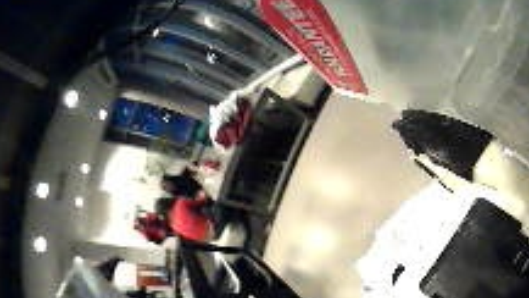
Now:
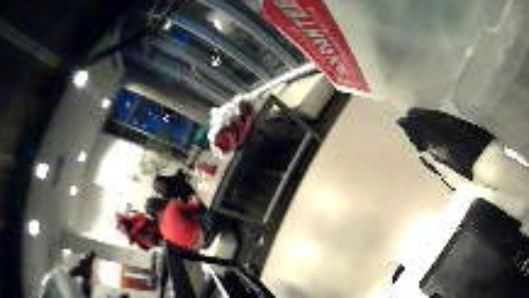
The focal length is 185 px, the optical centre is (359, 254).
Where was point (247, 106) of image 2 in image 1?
[244, 101]
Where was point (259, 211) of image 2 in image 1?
[264, 200]
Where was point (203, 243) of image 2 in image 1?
[213, 234]
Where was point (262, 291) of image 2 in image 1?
[268, 273]
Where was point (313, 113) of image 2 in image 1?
[309, 101]
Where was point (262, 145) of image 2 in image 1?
[262, 137]
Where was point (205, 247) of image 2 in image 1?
[216, 239]
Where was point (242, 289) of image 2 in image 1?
[251, 272]
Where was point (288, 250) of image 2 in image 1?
[285, 232]
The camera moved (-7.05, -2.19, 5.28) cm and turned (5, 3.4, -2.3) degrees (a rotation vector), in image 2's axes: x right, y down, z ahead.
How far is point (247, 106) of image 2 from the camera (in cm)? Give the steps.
In image 1: (244, 101)
Lens distortion: too large to triangulate
Depth ≈ 105.9 cm
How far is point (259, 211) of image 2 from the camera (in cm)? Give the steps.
In image 1: (264, 200)
Lens distortion: too large to triangulate
Depth ≈ 174.7 cm
